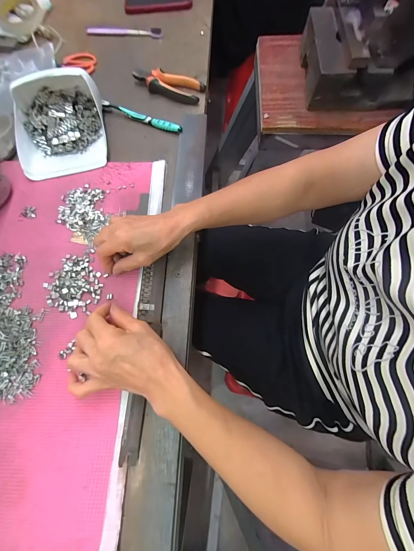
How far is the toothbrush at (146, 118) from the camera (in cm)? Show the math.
Edges: (101, 105), (182, 131)
Real span across the view: about 16.5 cm
Apparent span = sqrt((182 - 101)^2 + (131 - 105)^2) = 85 px
Focal length: about 260 px
Depth = focal length * real span / apparent span = 260 * 16.5 / 85 = 50.5 cm
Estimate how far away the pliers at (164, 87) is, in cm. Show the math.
Edges: (132, 72), (203, 92)
Real span across the view: about 15.0 cm
Apparent span = sqrt((203 - 132)^2 + (92 - 72)^2) = 74 px
Depth = focal length * real span / apparent span = 260 * 15.0 / 74 = 52.7 cm
